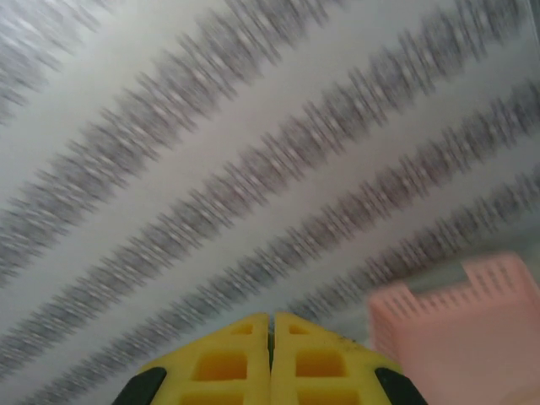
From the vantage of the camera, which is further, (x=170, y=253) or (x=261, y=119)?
(x=170, y=253)

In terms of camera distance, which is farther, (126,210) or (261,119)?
(126,210)

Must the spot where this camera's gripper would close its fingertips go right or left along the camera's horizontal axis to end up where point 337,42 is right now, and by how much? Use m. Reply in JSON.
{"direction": "right", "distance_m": 0.069}

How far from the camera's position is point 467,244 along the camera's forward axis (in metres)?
0.52

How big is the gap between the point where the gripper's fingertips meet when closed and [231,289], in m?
0.46

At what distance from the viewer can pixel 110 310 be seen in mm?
542

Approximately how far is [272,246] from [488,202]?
319 mm

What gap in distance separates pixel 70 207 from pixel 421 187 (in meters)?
0.47

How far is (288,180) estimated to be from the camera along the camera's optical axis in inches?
16.94

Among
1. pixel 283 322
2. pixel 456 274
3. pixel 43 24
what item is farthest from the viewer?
pixel 456 274

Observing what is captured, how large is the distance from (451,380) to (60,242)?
56.6cm

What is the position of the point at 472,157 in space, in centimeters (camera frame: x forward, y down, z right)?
(43.0, -6.4, 26.5)

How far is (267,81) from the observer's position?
357mm

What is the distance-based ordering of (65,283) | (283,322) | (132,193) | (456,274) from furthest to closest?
(65,283) → (456,274) → (132,193) → (283,322)

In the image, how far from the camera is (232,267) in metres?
0.51

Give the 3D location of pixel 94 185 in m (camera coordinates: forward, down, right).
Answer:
(0.412, -0.026, -0.220)

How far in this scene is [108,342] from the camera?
58.7 centimetres

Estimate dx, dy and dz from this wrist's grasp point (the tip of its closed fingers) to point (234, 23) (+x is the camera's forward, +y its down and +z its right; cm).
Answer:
(22.9, -21.4, -3.5)

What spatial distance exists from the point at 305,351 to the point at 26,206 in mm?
475

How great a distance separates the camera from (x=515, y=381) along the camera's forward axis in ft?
1.31

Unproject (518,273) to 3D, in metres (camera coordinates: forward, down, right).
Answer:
(0.418, 0.086, 0.316)

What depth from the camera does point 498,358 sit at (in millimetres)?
426

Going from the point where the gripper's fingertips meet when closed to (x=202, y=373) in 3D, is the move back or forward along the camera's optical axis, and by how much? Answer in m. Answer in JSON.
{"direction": "back", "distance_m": 0.023}

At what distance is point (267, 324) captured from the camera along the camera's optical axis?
0.272ft

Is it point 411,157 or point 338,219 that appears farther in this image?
point 338,219

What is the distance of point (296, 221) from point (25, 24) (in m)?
0.37

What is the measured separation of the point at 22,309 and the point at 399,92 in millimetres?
635
